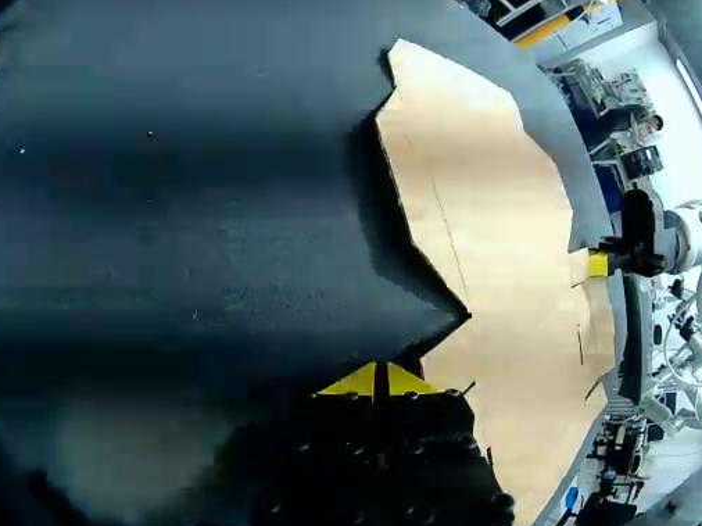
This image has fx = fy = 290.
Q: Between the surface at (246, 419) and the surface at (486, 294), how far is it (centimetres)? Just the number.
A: 13.2
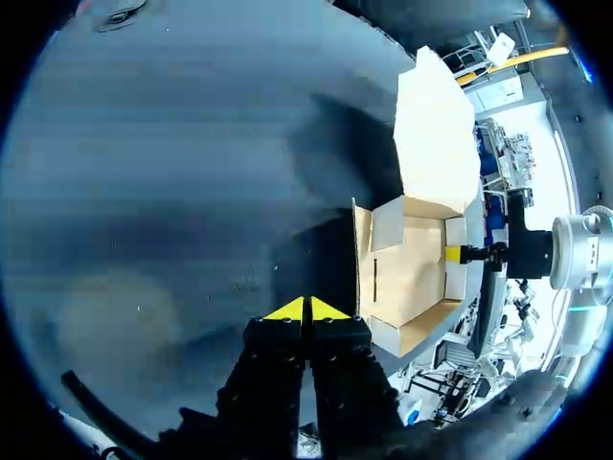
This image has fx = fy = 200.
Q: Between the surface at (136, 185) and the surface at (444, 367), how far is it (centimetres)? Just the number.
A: 245.9
